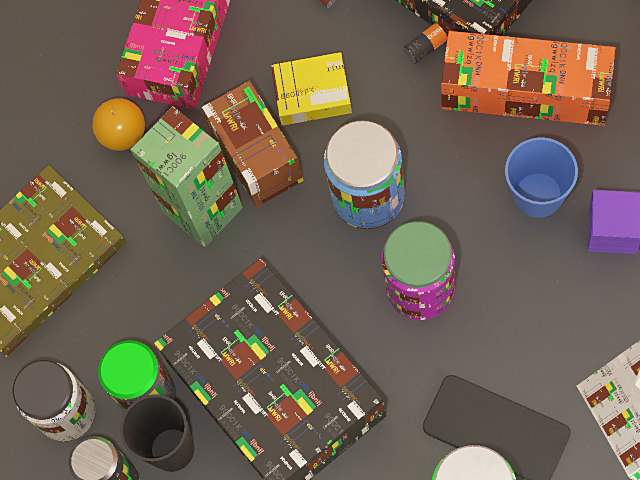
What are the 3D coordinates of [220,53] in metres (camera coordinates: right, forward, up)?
(-0.125, 1.923, 0.235)

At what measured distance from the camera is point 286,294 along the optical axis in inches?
67.66

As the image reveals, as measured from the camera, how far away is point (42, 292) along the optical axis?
1809mm

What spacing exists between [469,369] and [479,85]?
33.3 cm

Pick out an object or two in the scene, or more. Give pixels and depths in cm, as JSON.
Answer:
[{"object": "jar", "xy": [54, 400], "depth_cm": 166.6}, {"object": "box", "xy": [272, 377], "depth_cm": 168.7}]

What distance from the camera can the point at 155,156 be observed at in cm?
166.3

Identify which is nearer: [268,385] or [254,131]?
[268,385]

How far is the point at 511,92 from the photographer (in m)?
1.796

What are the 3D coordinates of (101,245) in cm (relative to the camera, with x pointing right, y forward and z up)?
(-26.1, 182.2, -0.7)

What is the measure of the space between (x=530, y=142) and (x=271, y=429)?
447mm

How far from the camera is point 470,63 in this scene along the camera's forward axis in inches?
71.16

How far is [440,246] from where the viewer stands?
167.3cm

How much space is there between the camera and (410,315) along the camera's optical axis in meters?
1.765

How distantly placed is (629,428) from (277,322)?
42.6 centimetres

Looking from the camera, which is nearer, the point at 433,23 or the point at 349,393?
the point at 349,393

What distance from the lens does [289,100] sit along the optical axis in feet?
6.105

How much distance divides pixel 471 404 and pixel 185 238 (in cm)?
39.9

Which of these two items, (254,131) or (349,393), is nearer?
(349,393)
